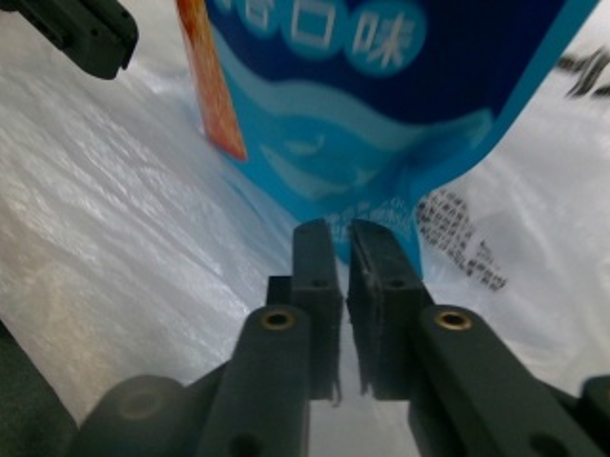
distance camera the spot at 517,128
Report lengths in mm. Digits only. 202
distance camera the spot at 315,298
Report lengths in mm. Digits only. 75
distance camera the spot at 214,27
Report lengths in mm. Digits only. 112
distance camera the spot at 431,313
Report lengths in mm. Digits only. 71
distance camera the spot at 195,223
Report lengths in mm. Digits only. 182
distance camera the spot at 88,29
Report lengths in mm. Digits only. 170
